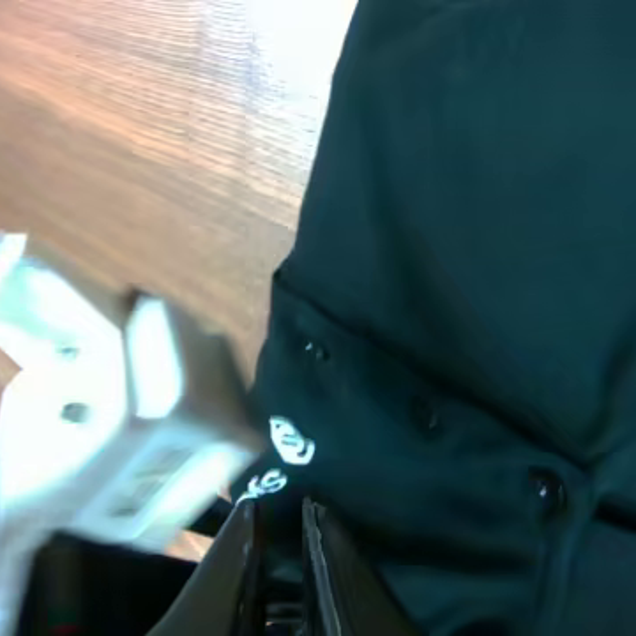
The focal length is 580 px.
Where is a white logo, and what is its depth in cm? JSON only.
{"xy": [292, 444], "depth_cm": 23.7}
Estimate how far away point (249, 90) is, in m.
0.258
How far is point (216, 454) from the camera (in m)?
0.126
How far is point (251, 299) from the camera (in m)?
0.283
